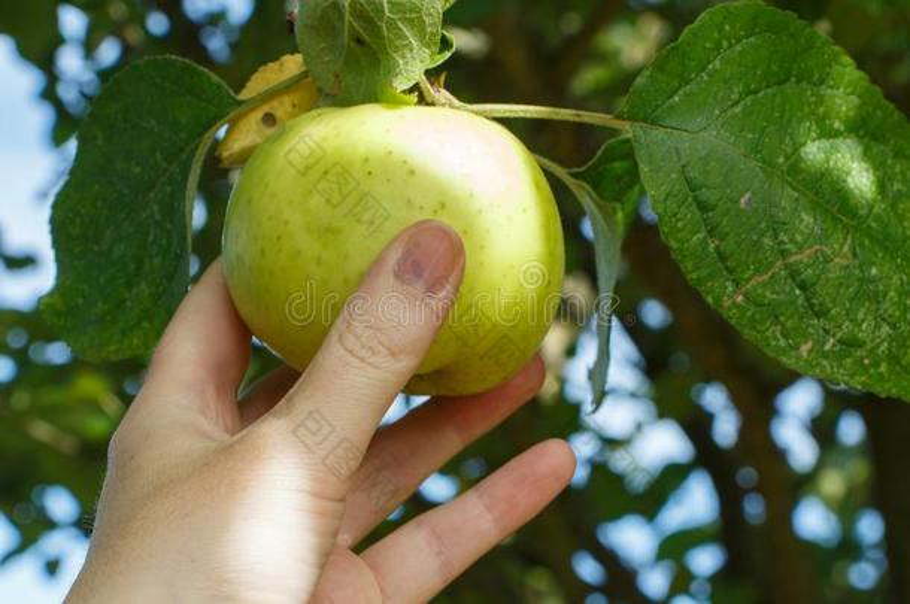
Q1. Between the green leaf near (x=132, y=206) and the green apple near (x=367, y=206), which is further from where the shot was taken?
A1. The green leaf.

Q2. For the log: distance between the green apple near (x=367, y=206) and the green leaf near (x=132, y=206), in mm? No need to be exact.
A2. Roughly 97 millimeters.

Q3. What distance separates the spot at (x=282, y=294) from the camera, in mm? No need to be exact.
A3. Roughly 405 millimeters.

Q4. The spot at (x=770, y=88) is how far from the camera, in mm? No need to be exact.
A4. Roughly 426 millimeters.

